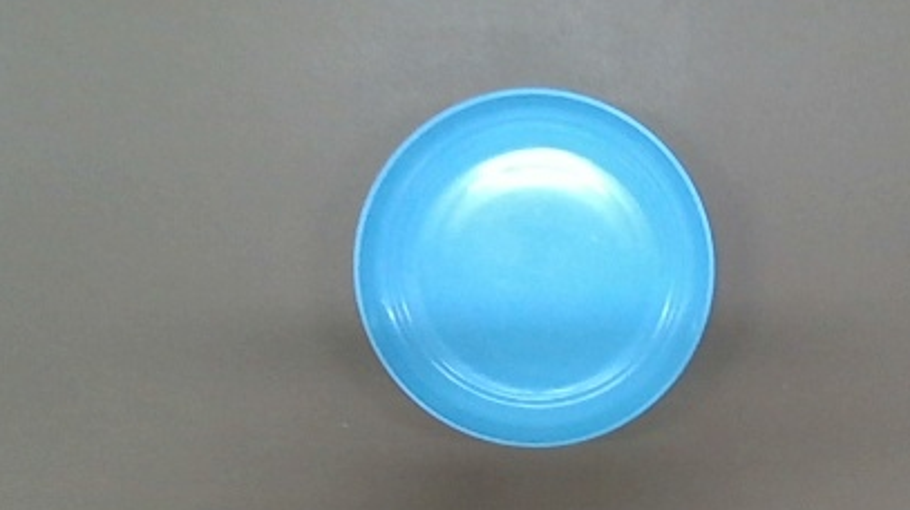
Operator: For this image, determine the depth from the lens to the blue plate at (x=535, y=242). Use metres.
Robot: Its depth is about 0.491 m.
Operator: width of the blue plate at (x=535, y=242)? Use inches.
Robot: Best guess: 7.7 in.
